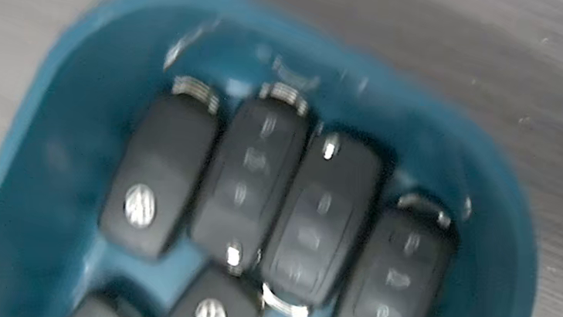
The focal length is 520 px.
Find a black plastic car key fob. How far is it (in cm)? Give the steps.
Pixel: (333, 191)
Endpoints: (282, 313), (356, 138)
Span in the image = √((356 − 282)² + (313 − 138)²) = 190 px
Physical span ≈ 7.0 cm
Depth = focal length × physical span ÷ span in the image = 520 × 7.0 ÷ 190 = 19.2 cm
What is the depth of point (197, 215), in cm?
20.0
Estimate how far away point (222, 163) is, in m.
0.197
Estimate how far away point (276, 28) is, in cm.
15.8
